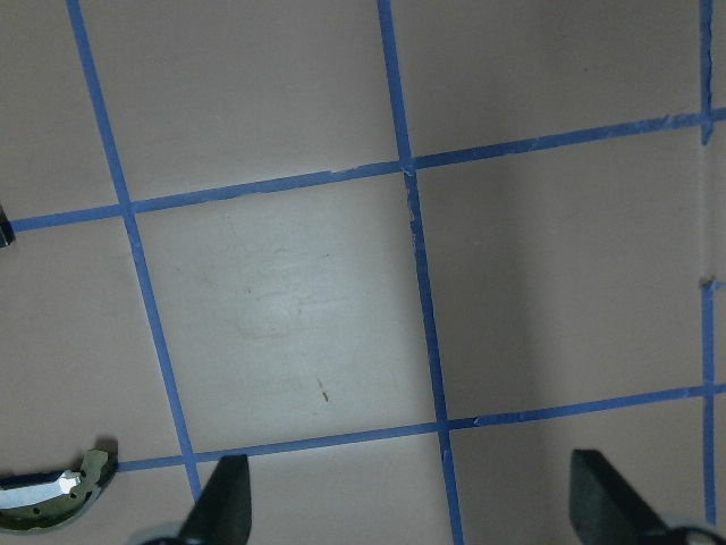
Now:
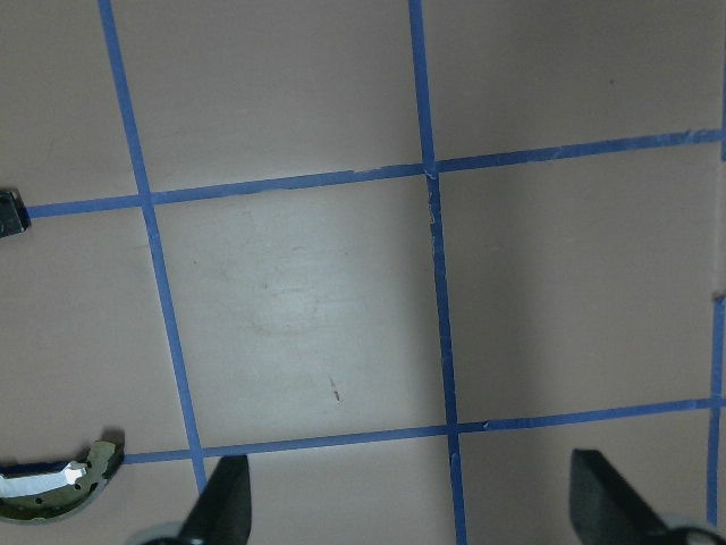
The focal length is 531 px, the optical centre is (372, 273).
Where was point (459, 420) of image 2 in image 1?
[450, 417]
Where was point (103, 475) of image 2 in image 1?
[97, 483]
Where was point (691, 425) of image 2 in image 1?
[685, 413]
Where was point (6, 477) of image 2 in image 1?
[3, 488]
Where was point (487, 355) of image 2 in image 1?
[474, 351]
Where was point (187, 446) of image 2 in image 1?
[180, 452]
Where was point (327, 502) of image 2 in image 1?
[321, 503]
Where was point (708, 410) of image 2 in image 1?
[701, 398]
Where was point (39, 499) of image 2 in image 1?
[36, 509]
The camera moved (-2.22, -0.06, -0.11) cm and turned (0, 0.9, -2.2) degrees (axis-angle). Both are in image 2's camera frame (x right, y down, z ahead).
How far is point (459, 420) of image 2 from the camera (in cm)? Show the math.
Same point in image 1: (450, 417)
Lens distortion: small
Without the rotation = (450, 417) rotated by (0, -0.9, 2.2) degrees = (436, 419)
Parallax in x = 436 - 459 = -23 px
Pixels from centre = 436 - 372 = 64 px
Depth = (focal length × move right - pixels from centre × move ahead) / parallax = (531 × (-2.22) - 64 × (-0.11)) / (-23) = (-1178.82 - (-7.04)) / (-23) = -1171.78 / (-23) = 50.9 cm
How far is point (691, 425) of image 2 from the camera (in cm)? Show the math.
Same point in image 1: (685, 413)
Lens distortion: small
Without the rotation = (685, 413) rotated by (0, -0.9, 2.2) degrees = (668, 423)
Parallax in x = 668 - 691 = -23 px
Pixels from centre = 668 - 372 = 296 px
Depth = (focal length × move right - pixels from centre × move ahead) / parallax = (531 × (-2.22) - 296 × (-0.11)) / (-23) = (-1178.82 - (-32.56)) / (-23) = -1146.26 / (-23) = 49.8 cm
